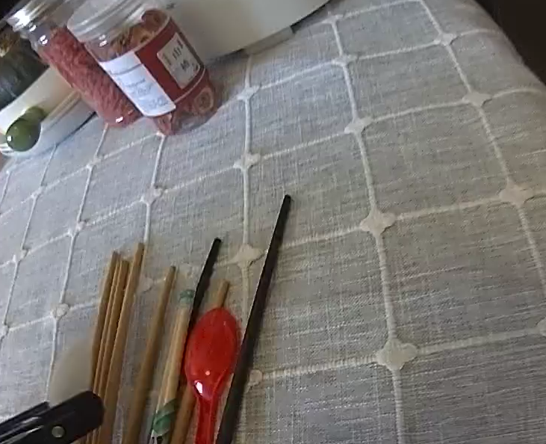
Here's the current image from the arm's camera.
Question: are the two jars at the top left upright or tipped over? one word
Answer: Upright

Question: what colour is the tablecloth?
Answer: The tablecloth is grey with off-white lines.

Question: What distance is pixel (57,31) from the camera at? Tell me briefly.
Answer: I'd say 30.9 cm.

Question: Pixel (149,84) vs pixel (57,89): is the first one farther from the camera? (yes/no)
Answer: no

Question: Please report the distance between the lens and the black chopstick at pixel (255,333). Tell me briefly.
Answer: About 21.5 cm.

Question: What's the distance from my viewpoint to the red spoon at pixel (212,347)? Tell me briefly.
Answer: Roughly 21.4 cm from the viewpoint.

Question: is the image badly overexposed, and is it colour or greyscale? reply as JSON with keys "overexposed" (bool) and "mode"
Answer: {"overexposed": false, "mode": "colour"}

